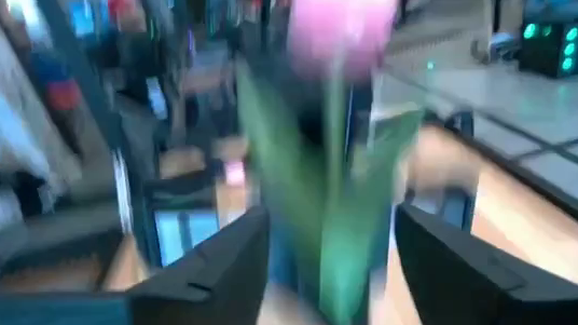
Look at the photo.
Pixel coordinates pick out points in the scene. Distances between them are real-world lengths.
Input: Please compute the straight-line distance between the point at (127, 249) and the point at (496, 42). Reply in plain English.
Output: Going straight from the point at (127, 249) to the point at (496, 42) covers 385.6 cm.
Input: How far does the point at (496, 42) lie from the point of view of this shot? Reply in plain English.
Output: The depth of the point at (496, 42) is 338.7 cm.
Input: If I'm looking through this camera, how far away is the point at (530, 59)? Reply in plain English.
Output: The point at (530, 59) appears at a camera distance of 300.3 cm.
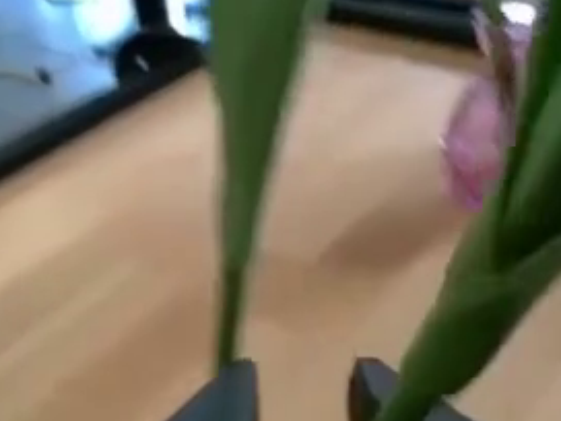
Input: Please compute the straight-line distance between the point at (250, 27) and the point at (254, 355). Reply in plain English.
Output: Going straight from the point at (250, 27) to the point at (254, 355) covers 26.9 cm.
Input: How far does the point at (250, 27) lie from the point of view of this shot? Reply in plain English.
Output: The depth of the point at (250, 27) is 9.8 cm.
Input: If I'm looking through this camera, how far away is the point at (427, 405)? Reply in plain English.
Output: The point at (427, 405) appears at a camera distance of 7.7 cm.
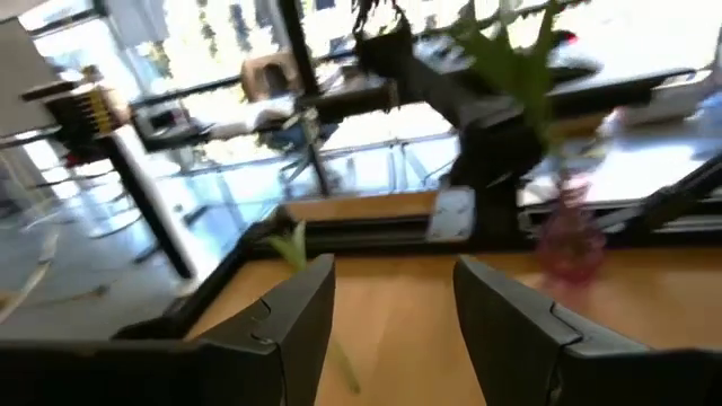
Input: Please compute the straight-line distance between the point at (36, 239) and the point at (168, 18). Reply in plain English.
Output: Going straight from the point at (36, 239) to the point at (168, 18) covers 237.0 cm.
Input: How far does the point at (241, 210) lie from the point of view of this shot? Reply in plain English.
Output: The depth of the point at (241, 210) is 289.5 cm.
Input: If I'm looking through this camera, how far away is the point at (134, 255)? Reply in plain English.
Output: The point at (134, 255) appears at a camera distance of 263.2 cm.
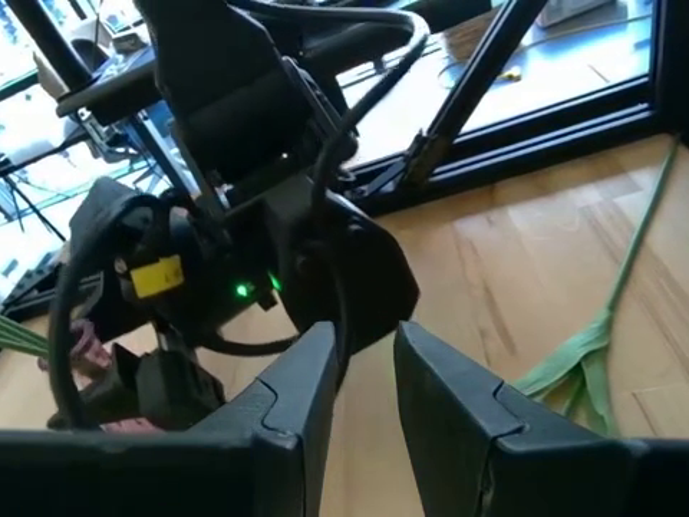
Input: Please compute the straight-line distance between the point at (556, 86) and the point at (675, 384). Reply in plain English.
Output: Going straight from the point at (556, 86) to the point at (675, 384) covers 37.2 cm.
Input: How far does the point at (508, 144) lie from the point of view of this shot? Reply in plain English.
Output: The depth of the point at (508, 144) is 45.1 cm.
Input: If I'm looking through this camera, how far away is the point at (556, 86)? Reply in plain English.
Output: The point at (556, 86) appears at a camera distance of 51.4 cm.
